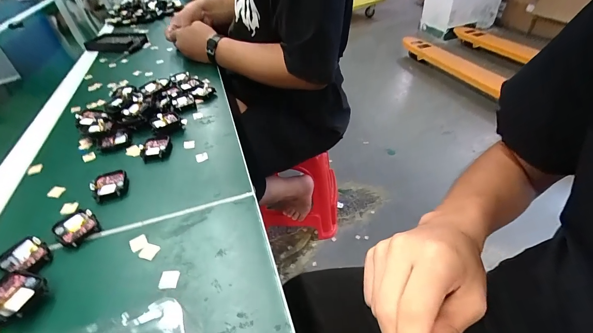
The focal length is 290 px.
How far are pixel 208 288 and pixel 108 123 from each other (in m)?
0.34

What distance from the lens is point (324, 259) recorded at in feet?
3.57

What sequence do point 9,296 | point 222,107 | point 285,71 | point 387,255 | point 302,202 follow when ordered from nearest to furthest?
point 387,255 → point 9,296 → point 222,107 → point 285,71 → point 302,202

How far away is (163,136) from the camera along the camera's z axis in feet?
1.43

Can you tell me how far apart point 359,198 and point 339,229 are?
0.661 feet

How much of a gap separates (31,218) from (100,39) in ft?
2.13

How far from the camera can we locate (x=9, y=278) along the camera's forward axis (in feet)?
0.86

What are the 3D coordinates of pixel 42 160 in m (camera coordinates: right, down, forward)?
(-0.363, -0.009, 0.417)

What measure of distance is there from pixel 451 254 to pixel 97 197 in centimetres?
37.4

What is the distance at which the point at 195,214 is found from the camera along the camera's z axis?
324 mm

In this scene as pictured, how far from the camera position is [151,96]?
506 millimetres

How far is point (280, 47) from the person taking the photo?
0.54 metres

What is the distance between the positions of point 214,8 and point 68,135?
506 millimetres

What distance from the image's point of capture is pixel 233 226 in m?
0.31

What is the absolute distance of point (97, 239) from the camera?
12.13 inches

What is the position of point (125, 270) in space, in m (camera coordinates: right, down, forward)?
(-0.166, 0.101, 0.283)

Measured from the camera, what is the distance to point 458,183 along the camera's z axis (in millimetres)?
359

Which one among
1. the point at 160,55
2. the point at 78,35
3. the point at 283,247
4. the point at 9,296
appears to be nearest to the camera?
the point at 9,296

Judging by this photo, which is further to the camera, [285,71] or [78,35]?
[78,35]

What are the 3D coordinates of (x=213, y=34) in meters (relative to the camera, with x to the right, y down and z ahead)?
(-0.177, -0.283, 0.624)

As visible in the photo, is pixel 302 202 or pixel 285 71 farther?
pixel 302 202

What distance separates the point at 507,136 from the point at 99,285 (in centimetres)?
47.5

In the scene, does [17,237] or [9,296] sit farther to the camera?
[17,237]
